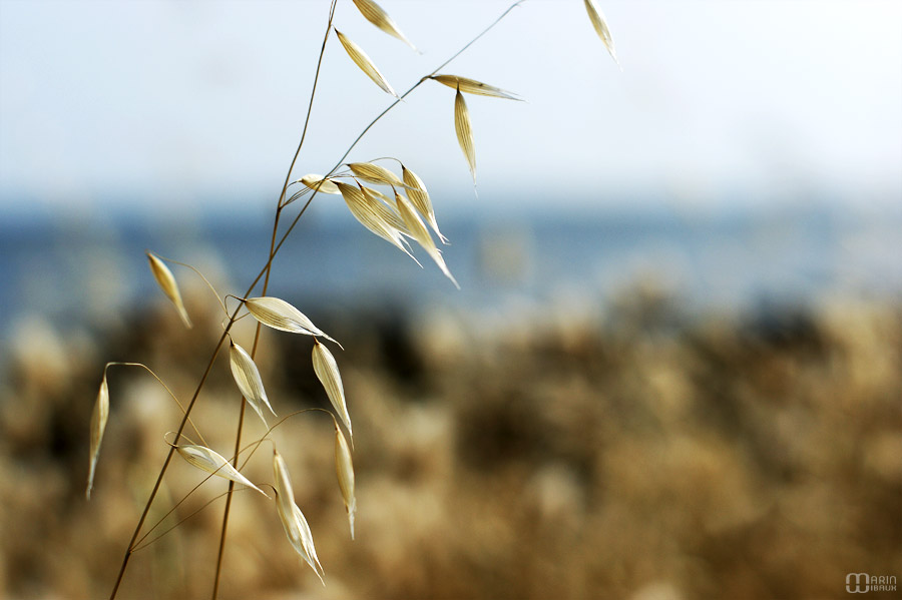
1. How wide must the gripper open to fit around the seed husk at pixel [294, 517] (mm)? Leave out the unit.
5
2. In the real world, how long is the seed husk at pixel [294, 517] (mm)? Leave out the unit.
31
3. Say the depth of the seed husk at pixel [294, 517]. Give it in mm. Leave out the unit.
191
